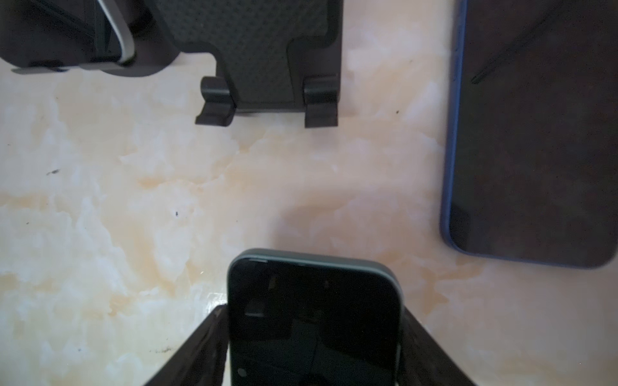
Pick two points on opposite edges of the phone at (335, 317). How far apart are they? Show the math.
Physical size: about 6.7 cm
Endpoints: (229, 317), (401, 317)
Size in pixels = 401 - 229 = 172 px
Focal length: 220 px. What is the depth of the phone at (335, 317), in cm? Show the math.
Distance = focal length * physical size / size in pixels = 220 * 6.7 / 172 = 8.6 cm
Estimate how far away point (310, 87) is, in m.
0.100
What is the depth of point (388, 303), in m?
0.078
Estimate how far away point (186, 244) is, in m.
0.129
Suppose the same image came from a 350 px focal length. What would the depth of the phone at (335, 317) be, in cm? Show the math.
Distance = focal length * physical size / size in pixels = 350 * 6.7 / 172 = 13.6 cm
